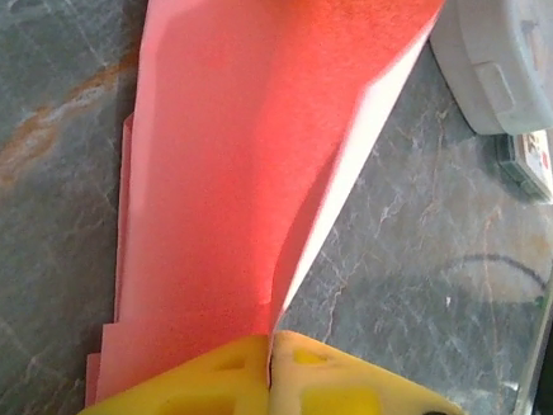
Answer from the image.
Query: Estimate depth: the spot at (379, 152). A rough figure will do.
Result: 17 centimeters
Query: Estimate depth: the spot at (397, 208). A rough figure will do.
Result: 18 centimeters
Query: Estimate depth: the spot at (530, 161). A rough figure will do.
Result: 31 centimeters
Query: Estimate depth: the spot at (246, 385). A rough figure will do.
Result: 7 centimeters
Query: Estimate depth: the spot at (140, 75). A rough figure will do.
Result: 10 centimeters
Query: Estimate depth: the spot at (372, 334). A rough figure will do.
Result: 15 centimeters
